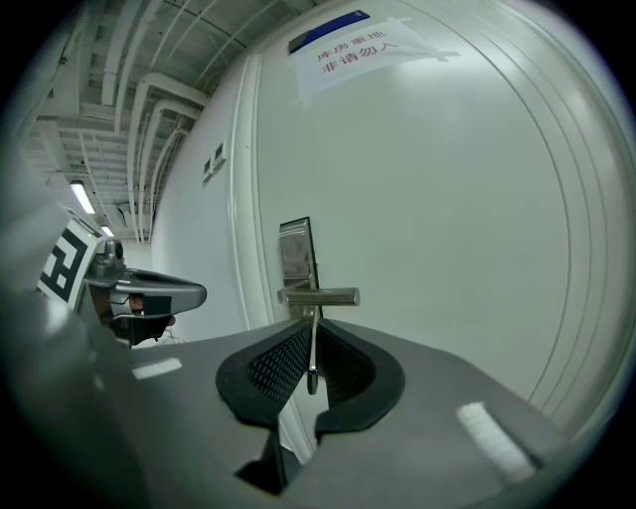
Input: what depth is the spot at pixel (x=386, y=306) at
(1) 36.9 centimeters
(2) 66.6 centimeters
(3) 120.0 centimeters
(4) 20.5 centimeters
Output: (4) 20.5 centimeters
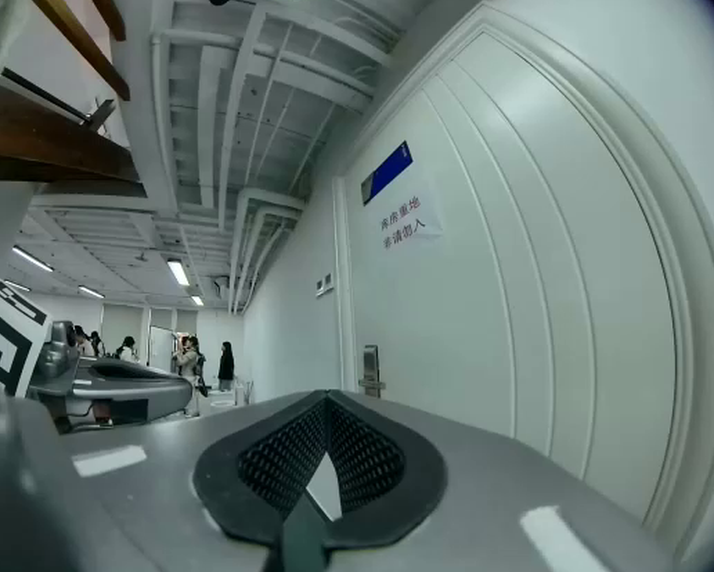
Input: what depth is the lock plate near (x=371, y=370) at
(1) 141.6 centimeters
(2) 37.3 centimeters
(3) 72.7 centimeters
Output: (3) 72.7 centimeters
